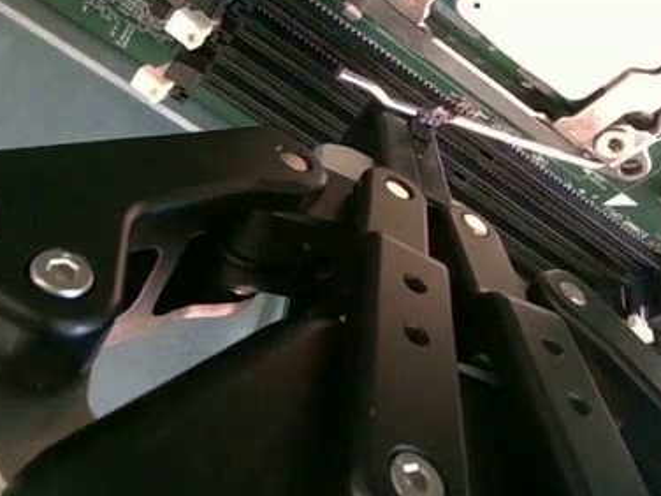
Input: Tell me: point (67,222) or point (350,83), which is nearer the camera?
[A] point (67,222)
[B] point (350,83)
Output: [A]
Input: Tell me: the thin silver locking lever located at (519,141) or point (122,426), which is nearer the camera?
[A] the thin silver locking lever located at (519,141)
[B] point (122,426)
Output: [B]
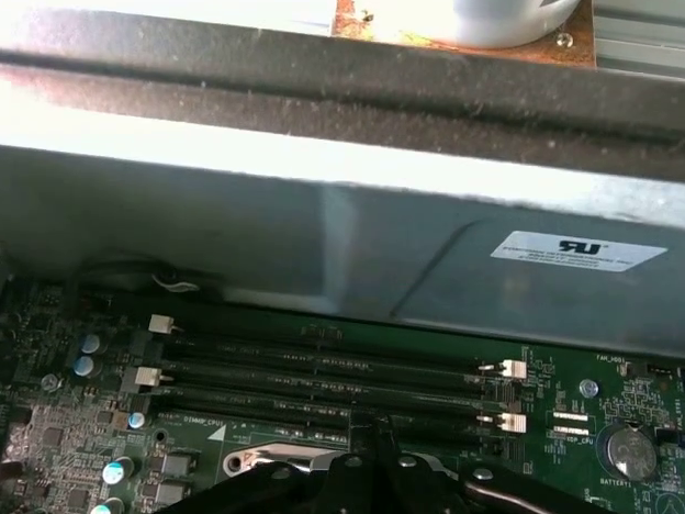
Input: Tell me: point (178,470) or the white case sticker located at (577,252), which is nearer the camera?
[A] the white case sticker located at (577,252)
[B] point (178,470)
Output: [A]
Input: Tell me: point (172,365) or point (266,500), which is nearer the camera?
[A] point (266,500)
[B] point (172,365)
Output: [A]
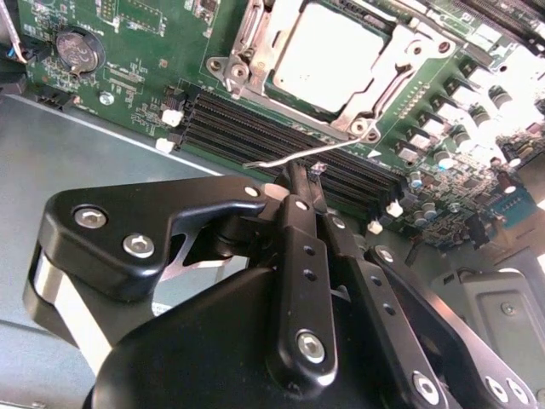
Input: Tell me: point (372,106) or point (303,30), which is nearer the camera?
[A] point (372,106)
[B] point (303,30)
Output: [B]
